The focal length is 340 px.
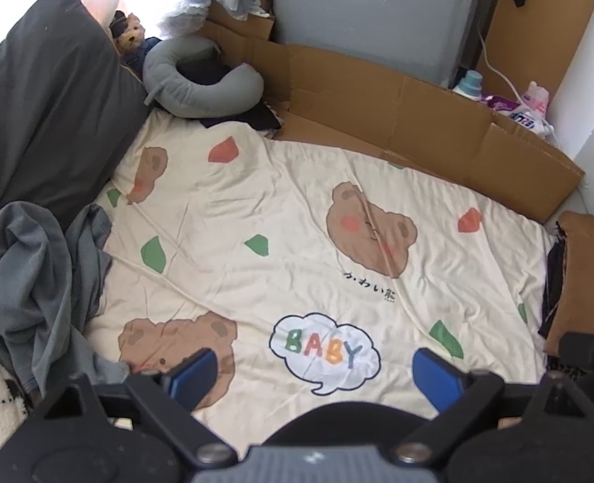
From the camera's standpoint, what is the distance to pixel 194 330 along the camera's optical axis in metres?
0.52

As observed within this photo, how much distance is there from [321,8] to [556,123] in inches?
25.36

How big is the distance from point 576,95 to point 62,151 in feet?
3.73

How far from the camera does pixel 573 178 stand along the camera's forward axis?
507 mm

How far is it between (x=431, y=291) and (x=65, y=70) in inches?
32.52

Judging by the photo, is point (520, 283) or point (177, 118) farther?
point (177, 118)

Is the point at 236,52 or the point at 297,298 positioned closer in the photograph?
the point at 297,298

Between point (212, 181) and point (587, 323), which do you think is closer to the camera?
point (587, 323)

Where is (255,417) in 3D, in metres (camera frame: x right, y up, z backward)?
(-0.063, -0.255, -0.443)

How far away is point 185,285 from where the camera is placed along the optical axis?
56.5 centimetres

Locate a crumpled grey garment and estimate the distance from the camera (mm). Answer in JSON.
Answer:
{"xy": [28, 279], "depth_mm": 420}

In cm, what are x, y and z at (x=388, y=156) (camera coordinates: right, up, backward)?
(21.8, 20.8, -77.7)

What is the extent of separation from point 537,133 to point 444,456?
2.485ft

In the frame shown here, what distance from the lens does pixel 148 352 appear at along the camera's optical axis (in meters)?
0.50

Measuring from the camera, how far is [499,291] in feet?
1.81

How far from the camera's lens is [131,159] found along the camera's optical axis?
69.5 cm

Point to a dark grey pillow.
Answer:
(28, 118)

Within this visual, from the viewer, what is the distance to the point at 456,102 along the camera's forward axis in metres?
0.60

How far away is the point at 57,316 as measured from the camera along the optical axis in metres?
0.43
